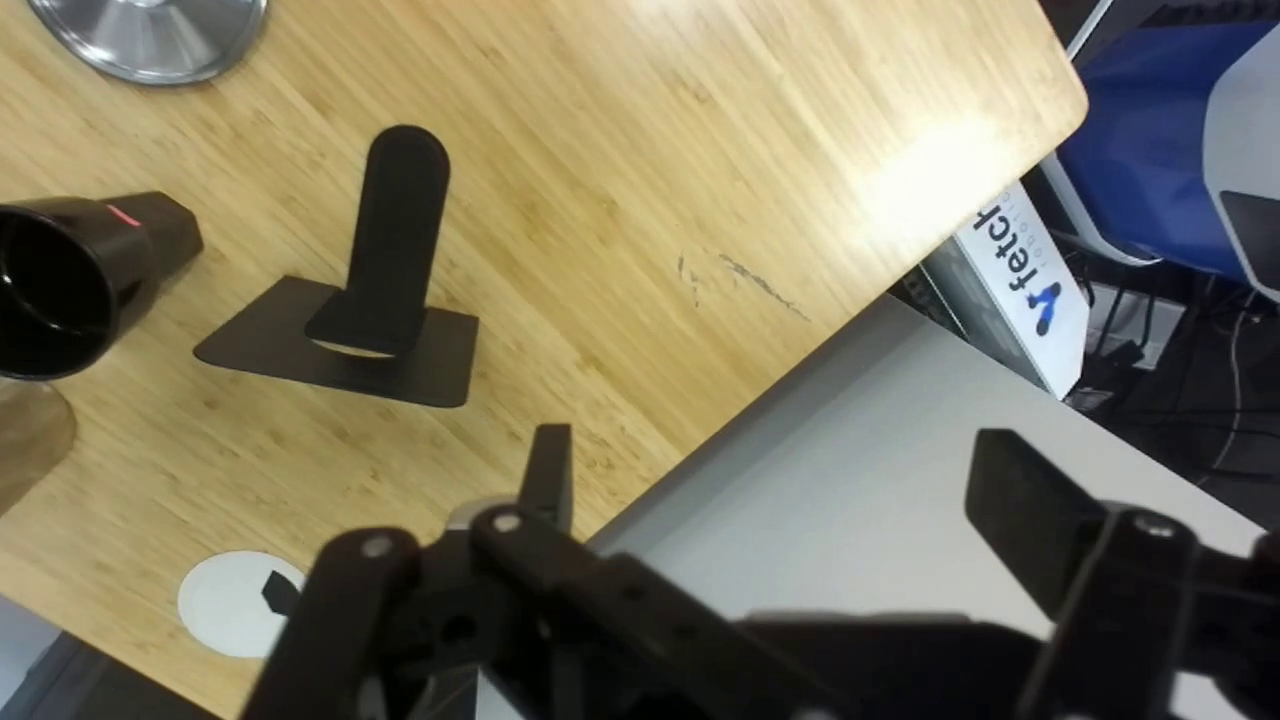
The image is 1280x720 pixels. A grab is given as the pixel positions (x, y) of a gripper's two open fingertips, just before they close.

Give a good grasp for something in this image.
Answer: [[187, 299], [246, 388]]

